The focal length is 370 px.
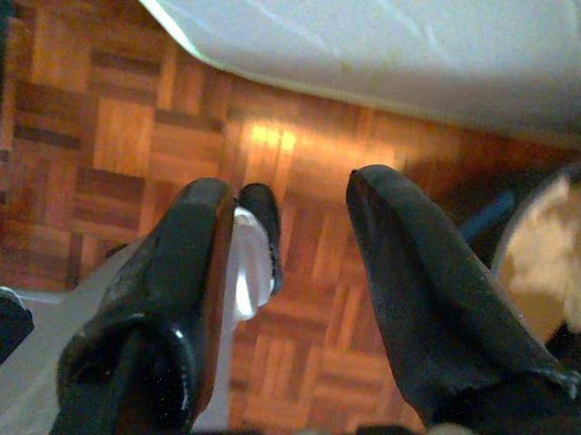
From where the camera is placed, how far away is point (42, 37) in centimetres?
62.6

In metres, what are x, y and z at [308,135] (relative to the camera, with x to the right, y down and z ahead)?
(0.030, -0.137, 0.642)

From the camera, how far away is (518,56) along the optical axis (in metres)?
0.32

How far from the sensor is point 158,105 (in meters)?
0.64

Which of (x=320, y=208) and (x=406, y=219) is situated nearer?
(x=406, y=219)

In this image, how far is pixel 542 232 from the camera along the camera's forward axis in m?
0.54

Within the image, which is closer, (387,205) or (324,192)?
(387,205)

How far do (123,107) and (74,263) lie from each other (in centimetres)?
30.8

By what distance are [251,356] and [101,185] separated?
16.96 inches

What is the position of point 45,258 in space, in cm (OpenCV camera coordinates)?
(-46.5, 8.5, 69.6)

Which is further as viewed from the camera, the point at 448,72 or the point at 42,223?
the point at 42,223

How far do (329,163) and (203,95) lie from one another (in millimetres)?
247

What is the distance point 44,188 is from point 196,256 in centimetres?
75.2

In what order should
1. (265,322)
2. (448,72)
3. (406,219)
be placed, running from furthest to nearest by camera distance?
(265,322) > (448,72) > (406,219)

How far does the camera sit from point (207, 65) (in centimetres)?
62.7

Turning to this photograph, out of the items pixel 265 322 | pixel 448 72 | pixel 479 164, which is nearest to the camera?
pixel 448 72

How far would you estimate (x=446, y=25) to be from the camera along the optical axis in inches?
11.53

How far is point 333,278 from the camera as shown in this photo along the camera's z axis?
689 mm

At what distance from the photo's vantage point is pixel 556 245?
0.54 m

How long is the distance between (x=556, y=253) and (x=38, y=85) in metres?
0.89

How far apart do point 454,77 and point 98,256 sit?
655 millimetres

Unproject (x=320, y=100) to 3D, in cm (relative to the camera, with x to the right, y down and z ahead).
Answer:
(5.1, -19.5, 63.0)

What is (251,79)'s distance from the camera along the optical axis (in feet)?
2.06
